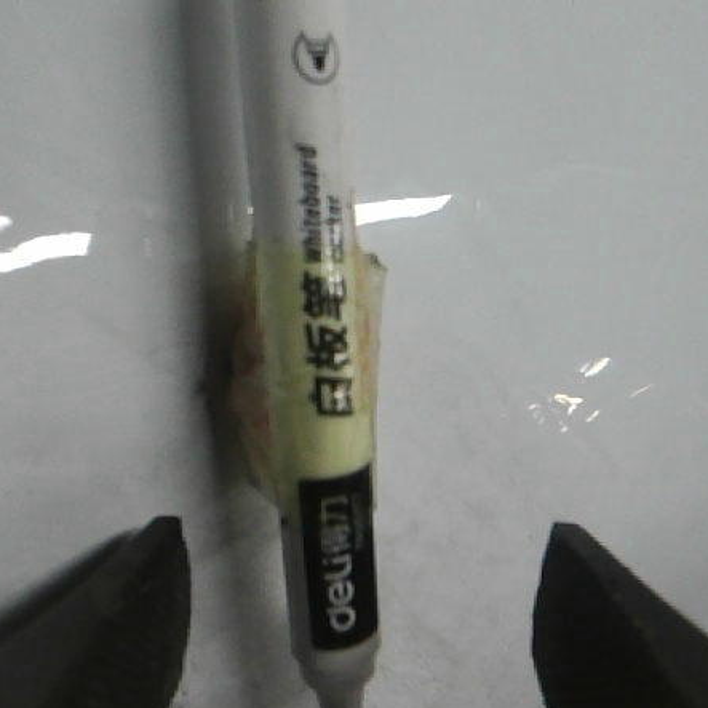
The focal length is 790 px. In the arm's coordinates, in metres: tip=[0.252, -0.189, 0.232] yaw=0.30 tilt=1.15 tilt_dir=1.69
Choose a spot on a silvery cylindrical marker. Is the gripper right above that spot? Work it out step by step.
Silvery cylindrical marker: at (310, 264)
Where the gripper would land: (367, 575)
Error right in the picture ~ -0.023 m
Error up in the picture ~ 0.021 m
Picture right, in the arm's axes = (cos(yaw), sin(yaw)) = (cos(0.30), sin(0.30)) = (0.955, 0.296)
Picture up, in the arm's axes = (-sin(yaw), cos(yaw)) = (-0.296, 0.955)
Move = error right * picture right + error up * picture up = -0.023 * (0.955, 0.296) + 0.021 * (-0.296, 0.955) = (-0.028, 0.013) m
New position = tip + move = (0.252, -0.189) + (-0.028, 0.013) = (0.224, -0.176) m
Distance to move = sqrt((-0.028)**2 + 0.013**2) = 0.031 m
Lined up (within 0.02 m)? 0.031 >= 0.02, so no
